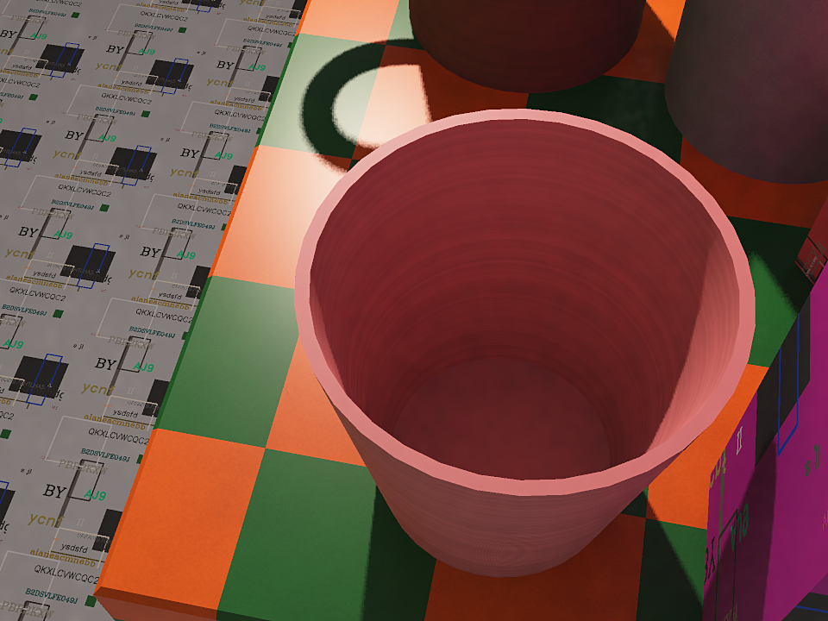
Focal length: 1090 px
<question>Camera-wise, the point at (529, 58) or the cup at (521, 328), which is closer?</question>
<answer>the cup at (521, 328)</answer>
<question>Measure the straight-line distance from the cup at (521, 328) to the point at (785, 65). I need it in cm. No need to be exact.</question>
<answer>around 10 centimeters</answer>
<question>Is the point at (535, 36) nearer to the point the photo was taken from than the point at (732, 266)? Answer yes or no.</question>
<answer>no</answer>
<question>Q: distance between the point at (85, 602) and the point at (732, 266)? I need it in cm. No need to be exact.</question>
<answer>around 106 centimeters</answer>
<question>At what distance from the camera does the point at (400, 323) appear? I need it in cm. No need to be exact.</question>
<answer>around 27 centimeters</answer>
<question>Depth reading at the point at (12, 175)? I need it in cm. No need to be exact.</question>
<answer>around 145 centimeters</answer>
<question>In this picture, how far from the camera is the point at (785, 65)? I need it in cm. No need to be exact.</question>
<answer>around 30 centimeters</answer>
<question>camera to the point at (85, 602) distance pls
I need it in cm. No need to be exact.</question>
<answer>around 115 centimeters</answer>
